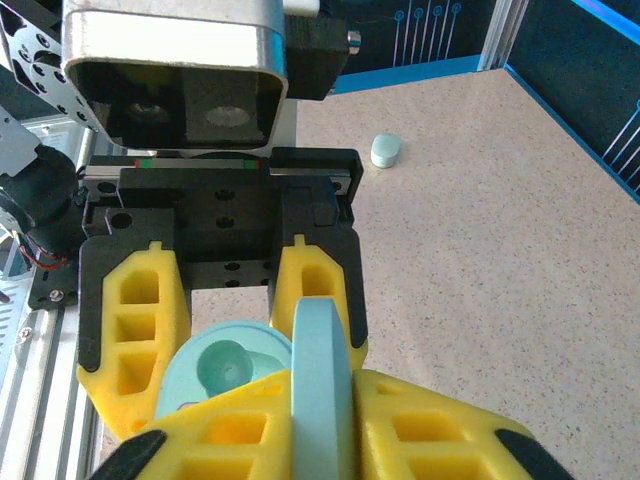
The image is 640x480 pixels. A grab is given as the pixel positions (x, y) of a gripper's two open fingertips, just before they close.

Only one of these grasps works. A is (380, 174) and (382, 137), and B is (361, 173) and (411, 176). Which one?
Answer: A

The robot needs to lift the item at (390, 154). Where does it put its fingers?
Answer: [[365, 152], [405, 157]]

